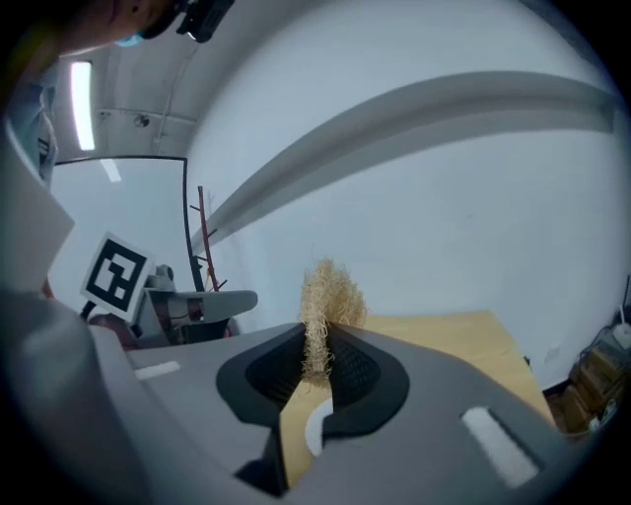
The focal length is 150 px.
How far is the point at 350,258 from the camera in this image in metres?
0.588

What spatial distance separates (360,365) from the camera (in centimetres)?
6.2

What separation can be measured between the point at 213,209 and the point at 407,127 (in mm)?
1222

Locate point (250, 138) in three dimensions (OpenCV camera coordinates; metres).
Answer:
(-0.345, -0.584, 0.630)

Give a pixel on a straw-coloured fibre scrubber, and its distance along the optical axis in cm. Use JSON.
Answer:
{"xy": [328, 295], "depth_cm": 10.7}

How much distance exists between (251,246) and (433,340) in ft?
3.421

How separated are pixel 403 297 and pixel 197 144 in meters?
2.226

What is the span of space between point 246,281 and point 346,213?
891 millimetres

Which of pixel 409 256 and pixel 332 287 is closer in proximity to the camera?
pixel 332 287

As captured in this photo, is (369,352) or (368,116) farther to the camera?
(368,116)

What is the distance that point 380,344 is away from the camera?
66 mm

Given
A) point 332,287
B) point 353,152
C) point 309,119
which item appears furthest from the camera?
point 353,152

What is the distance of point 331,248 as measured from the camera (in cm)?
63.1

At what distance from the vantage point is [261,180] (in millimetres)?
708

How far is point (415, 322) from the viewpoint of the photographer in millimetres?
428

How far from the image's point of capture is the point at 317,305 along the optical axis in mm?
101

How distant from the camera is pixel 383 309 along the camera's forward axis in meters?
0.529

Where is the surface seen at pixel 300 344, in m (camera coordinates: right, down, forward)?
(-0.011, 0.061, 0.087)
